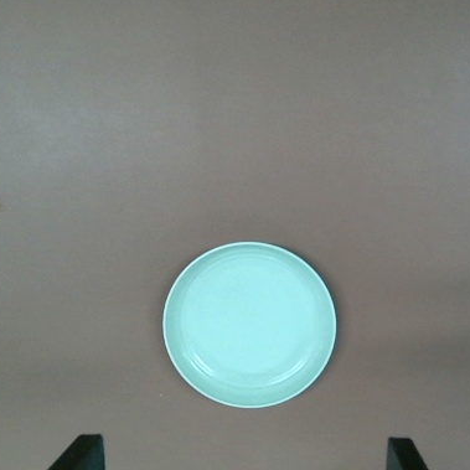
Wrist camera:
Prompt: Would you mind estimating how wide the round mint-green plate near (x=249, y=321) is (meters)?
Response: approximately 0.198 m

